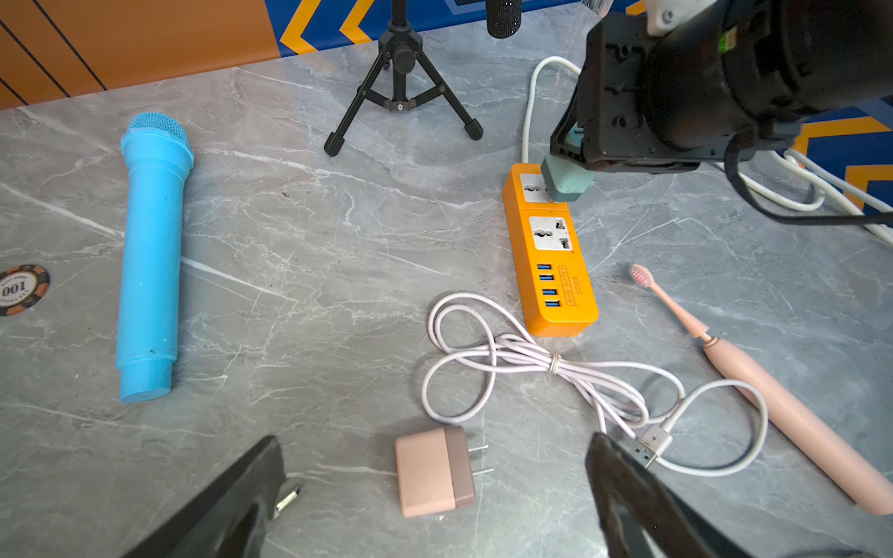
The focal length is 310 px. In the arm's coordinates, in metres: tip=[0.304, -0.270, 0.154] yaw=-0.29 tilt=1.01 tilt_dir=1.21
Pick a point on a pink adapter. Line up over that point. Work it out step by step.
Pink adapter: pixel (435, 470)
Spot straight below the gripper: (414, 460)
Offset right in the picture ≈ 0.012 m
Offset up in the picture ≈ -0.005 m
Picture right, in the arm's axes = (cos(yaw), sin(yaw)) = (cos(-0.29), sin(-0.29)) = (0.958, -0.286)
Picture up, in the arm's axes = (-sin(yaw), cos(yaw)) = (0.286, 0.958)
Move = offset right × picture right + offset up × picture up = 0.012 × (0.958, -0.286) + (-0.005) × (0.286, 0.958) = (0.010, -0.008) m
Goal = tip + move = (0.304, -0.270) + (0.010, -0.008) = (0.314, -0.278) m
Length of the move = √(0.010² + (-0.008)²) = 0.013 m
Already lined up (within 0.02 m)? 0.013 < 0.02, so yes
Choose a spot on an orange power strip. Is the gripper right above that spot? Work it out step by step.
Orange power strip: pixel (536, 319)
Spot straight below the gripper: (414, 460)
Offset right in the picture ≈ 0.093 m
Offset up in the picture ≈ 0.093 m
Picture right, in the arm's axes = (cos(yaw), sin(yaw)) = (cos(-0.29), sin(-0.29)) = (0.958, -0.286)
Picture up, in the arm's axes = (-sin(yaw), cos(yaw)) = (0.286, 0.958)
Move = offset right × picture right + offset up × picture up = 0.093 × (0.958, -0.286) + 0.093 × (0.286, 0.958) = (0.116, 0.062) m
Goal = tip + move = (0.304, -0.270) + (0.116, 0.062) = (0.420, -0.208) m
Length of the move = √(0.116² + 0.062²) = 0.132 m
Lined up (within 0.02 m)? 0.132 ≥ 0.02, so no
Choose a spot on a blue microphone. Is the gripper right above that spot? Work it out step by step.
Blue microphone: pixel (150, 251)
Spot straight below the gripper: (414, 460)
Offset right in the picture ≈ -0.200 m
Offset up in the picture ≈ 0.126 m
Picture right, in the arm's axes = (cos(yaw), sin(yaw)) = (cos(-0.29), sin(-0.29)) = (0.958, -0.286)
Picture up, in the arm's axes = (-sin(yaw), cos(yaw)) = (0.286, 0.958)
Move = offset right × picture right + offset up × picture up = -0.200 × (0.958, -0.286) + 0.126 × (0.286, 0.958) = (-0.156, 0.178) m
Goal = tip + move = (0.304, -0.270) + (-0.156, 0.178) = (0.148, -0.092) m
Length of the move = √((-0.156)² + 0.178²) = 0.237 m
Lined up (within 0.02 m)? 0.237 ≥ 0.02, so no
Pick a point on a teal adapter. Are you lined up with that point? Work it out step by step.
Teal adapter: pixel (565, 181)
Spot straight below the gripper: (414, 460)
Offset right in the picture ≈ 0.111 m
Offset up in the picture ≈ 0.183 m
Picture right, in the arm's axes = (cos(yaw), sin(yaw)) = (cos(-0.29), sin(-0.29)) = (0.958, -0.286)
Picture up, in the arm's axes = (-sin(yaw), cos(yaw)) = (0.286, 0.958)
Move = offset right × picture right + offset up × picture up = 0.111 × (0.958, -0.286) + 0.183 × (0.286, 0.958) = (0.159, 0.144) m
Goal = tip + move = (0.304, -0.270) + (0.159, 0.144) = (0.463, -0.126) m
Length of the move = √(0.159² + 0.144²) = 0.215 m
Lined up (within 0.02 m)? 0.215 ≥ 0.02, so no
